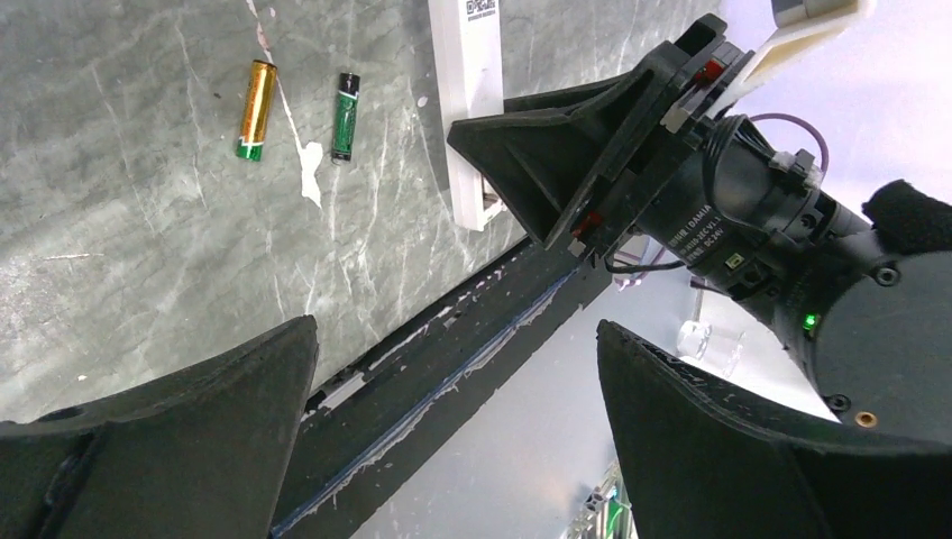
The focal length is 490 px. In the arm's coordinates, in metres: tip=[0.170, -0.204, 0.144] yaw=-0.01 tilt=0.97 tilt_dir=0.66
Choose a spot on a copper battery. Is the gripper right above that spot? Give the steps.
Copper battery: at (263, 81)
Where the gripper would land: (250, 243)
Offset right in the image ~ 0.011 m
Offset up in the image ~ 0.073 m
Image right, in the arm's axes = (cos(yaw), sin(yaw)) = (cos(-0.01), sin(-0.01)) = (1.000, -0.010)
Image up, in the arm's axes = (-sin(yaw), cos(yaw)) = (0.010, 1.000)
Move = offset right * image right + offset up * image up = 0.011 * (1.000, -0.010) + 0.073 * (0.010, 1.000) = (0.012, 0.073) m
New position = tip + move = (0.170, -0.204) + (0.012, 0.073) = (0.182, -0.131) m
Distance to move = sqrt(0.012**2 + 0.073**2) = 0.074 m
Lined up (within 0.02 m)? 0.074 >= 0.02, so no
